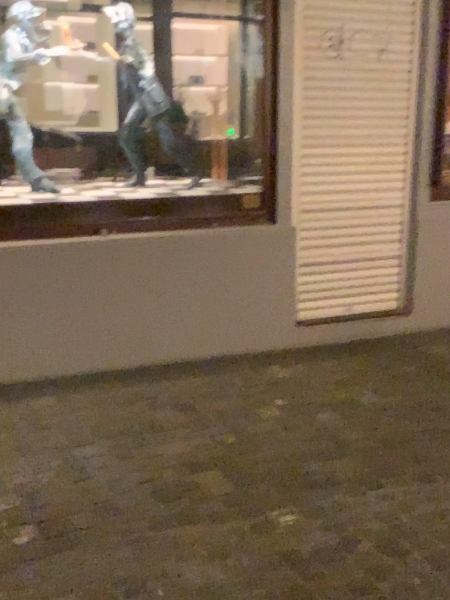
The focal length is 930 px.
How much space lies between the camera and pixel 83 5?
4.54m

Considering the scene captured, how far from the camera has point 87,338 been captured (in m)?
4.45

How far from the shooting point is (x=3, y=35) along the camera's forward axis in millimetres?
4426

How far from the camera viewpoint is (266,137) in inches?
187

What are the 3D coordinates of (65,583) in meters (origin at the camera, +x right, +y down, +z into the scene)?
(-0.45, 0.81, 2.69)

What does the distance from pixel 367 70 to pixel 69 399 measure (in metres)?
2.35

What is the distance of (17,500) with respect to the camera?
3.19 meters

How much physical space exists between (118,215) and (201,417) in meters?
1.14

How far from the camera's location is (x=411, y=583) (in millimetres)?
2727

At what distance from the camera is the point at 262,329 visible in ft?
16.0

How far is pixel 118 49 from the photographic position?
4.65 meters

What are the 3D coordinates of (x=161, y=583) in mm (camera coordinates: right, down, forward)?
(-181, 820, 2702)

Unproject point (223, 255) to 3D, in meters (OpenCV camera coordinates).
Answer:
(-0.01, -0.22, 4.70)

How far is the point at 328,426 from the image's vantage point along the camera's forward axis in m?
3.91
